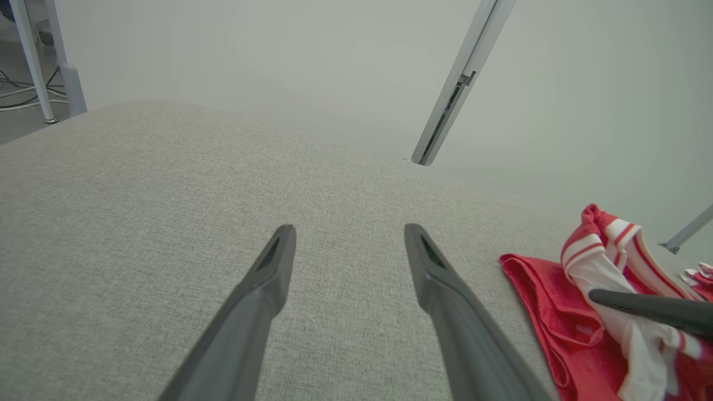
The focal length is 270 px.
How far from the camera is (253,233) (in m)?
0.224

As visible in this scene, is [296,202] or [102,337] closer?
[102,337]

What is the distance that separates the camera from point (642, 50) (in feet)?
2.005

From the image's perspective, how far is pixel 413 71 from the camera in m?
0.671

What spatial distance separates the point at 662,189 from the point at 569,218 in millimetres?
728

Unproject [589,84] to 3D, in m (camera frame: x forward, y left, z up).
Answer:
(0.663, -0.581, 0.268)

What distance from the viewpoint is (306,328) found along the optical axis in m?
0.175

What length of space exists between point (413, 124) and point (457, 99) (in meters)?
0.124

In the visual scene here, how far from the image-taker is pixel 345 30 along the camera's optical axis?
24.62 inches

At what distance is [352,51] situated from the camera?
0.651 m

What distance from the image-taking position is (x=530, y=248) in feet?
1.034

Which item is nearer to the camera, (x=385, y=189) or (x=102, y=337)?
(x=102, y=337)

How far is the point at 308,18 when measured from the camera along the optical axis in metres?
0.616

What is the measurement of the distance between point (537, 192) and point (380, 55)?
24.83 inches

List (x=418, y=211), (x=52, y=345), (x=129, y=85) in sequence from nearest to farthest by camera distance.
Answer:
(x=52, y=345) < (x=418, y=211) < (x=129, y=85)

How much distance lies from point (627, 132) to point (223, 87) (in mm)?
1095

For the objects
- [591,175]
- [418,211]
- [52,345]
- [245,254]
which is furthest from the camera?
[591,175]

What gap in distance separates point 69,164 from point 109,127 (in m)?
0.089

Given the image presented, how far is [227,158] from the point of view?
12.05 inches

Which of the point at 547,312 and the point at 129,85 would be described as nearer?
the point at 547,312

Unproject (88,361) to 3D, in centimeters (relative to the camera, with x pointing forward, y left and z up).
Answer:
(13.2, 13.6, -8.6)

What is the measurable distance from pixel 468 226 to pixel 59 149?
43.1 cm

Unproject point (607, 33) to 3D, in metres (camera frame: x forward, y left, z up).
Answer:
(0.597, -0.574, 0.362)
